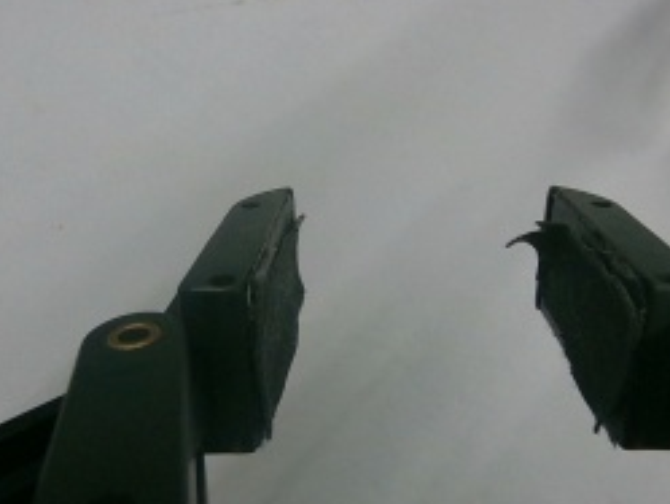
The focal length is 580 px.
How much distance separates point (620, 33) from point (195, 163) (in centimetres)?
16.5

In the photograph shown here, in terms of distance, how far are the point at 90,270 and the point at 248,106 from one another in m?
0.069

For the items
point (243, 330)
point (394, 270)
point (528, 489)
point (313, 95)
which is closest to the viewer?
point (243, 330)

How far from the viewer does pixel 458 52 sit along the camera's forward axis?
0.663 ft

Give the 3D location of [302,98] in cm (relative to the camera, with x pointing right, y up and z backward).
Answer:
(-1.0, 5.0, -18.9)

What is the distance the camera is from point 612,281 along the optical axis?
8.2 cm

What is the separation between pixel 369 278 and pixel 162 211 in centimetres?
6.2

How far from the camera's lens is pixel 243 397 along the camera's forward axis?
0.080 m

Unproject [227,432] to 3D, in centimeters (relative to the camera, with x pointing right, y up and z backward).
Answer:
(-1.5, -2.5, -8.2)

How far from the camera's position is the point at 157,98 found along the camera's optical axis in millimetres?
185

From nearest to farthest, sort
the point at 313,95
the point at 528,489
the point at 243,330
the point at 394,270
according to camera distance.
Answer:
the point at 243,330 < the point at 528,489 < the point at 394,270 < the point at 313,95

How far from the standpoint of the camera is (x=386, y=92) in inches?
7.59

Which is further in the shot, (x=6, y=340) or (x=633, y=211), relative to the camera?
(x=633, y=211)

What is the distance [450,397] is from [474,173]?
2.80 inches

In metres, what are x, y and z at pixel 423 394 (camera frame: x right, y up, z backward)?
(0.024, -0.038, -0.154)

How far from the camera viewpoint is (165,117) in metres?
0.182

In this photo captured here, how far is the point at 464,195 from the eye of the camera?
17.9cm

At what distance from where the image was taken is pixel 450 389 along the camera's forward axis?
0.156 m

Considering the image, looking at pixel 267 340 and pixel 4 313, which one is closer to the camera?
pixel 267 340

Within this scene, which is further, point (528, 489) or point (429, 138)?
point (429, 138)

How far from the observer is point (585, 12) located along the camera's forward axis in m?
0.216

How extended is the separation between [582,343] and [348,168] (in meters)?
0.104
